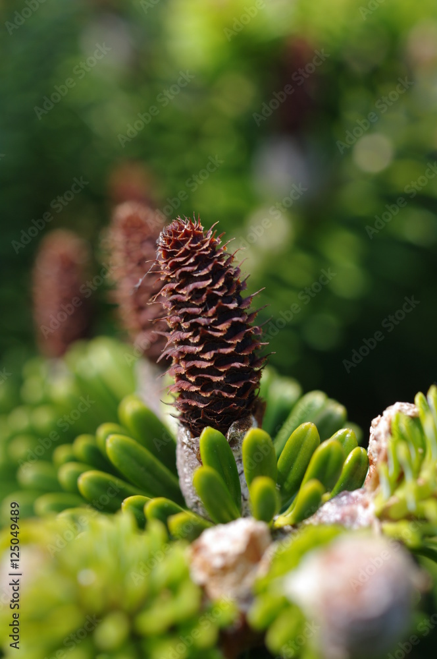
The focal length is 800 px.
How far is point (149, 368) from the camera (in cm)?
14.9
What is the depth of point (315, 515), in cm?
10.0
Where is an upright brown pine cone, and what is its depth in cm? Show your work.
Pixel: (208, 328)
Edge pixels: (188, 219), (224, 433)
Span in the image = sqrt((224 - 188)^2 + (433 - 219)^2) = 217 px
Physical span: about 2.9 cm
Depth = focal length * physical span / span in the image = 800 * 2.9 / 217 = 10.7 cm
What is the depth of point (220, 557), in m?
0.089
